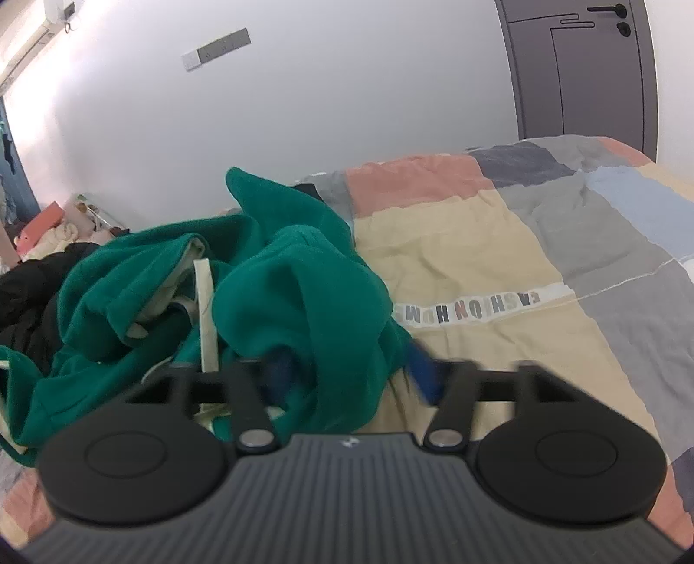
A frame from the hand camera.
The camera sees the grey door near column 577, row 70 at a depth of 84.7 cm.
In this image, the depth of the patchwork bedspread near column 498, row 242 is roughly 34.2 cm.
The distance between the lens and pixel column 364, row 206 is 49.0 cm.
In this photo, of pixel column 384, row 248 and pixel column 391, row 87, the more distant one is pixel column 391, row 87.
